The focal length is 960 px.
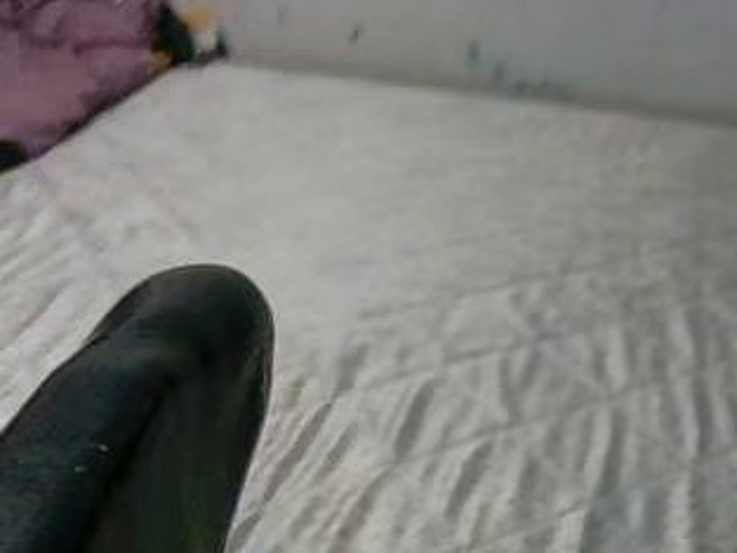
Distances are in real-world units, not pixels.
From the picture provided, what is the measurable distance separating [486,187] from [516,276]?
0.223 metres

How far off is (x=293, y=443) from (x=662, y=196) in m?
0.603

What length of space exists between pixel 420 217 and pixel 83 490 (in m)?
0.988

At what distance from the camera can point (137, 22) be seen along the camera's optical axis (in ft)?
4.794

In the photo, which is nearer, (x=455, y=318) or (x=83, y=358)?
(x=83, y=358)

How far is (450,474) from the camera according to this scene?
676mm

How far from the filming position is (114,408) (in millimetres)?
74

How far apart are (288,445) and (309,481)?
0.141 ft

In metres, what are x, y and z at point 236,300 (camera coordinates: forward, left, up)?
(0.101, 0.013, -0.002)

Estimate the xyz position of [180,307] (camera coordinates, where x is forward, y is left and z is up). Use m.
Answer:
(0.094, 0.017, -0.003)

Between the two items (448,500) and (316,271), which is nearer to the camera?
(448,500)

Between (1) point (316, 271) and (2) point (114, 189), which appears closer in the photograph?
(1) point (316, 271)

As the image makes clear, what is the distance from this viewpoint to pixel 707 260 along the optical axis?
96.1 centimetres

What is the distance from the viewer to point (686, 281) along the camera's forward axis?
0.920m

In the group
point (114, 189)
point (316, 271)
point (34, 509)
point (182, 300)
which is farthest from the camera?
point (114, 189)

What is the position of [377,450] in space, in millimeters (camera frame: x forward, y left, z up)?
(699, -8, -125)

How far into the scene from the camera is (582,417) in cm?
73.0

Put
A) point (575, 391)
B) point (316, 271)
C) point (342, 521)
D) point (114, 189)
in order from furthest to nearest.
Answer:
point (114, 189) > point (316, 271) > point (575, 391) > point (342, 521)

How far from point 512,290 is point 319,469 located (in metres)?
0.304

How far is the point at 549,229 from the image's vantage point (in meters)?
1.025

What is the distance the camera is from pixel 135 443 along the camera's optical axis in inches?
2.84

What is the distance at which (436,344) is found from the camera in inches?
32.35

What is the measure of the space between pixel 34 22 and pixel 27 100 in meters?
0.291
